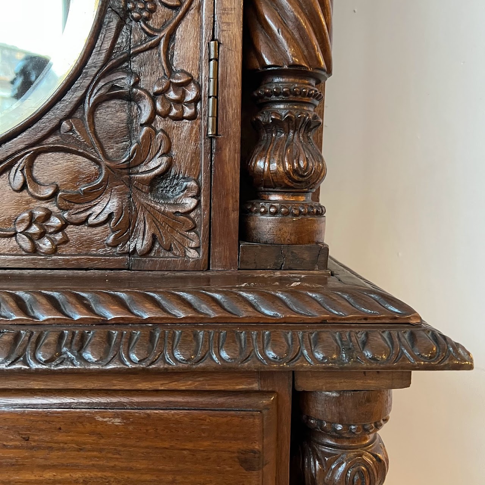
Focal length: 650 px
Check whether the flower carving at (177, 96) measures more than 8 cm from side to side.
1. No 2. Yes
1.
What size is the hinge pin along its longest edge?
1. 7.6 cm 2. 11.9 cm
1.
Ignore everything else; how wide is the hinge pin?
0.7 cm.
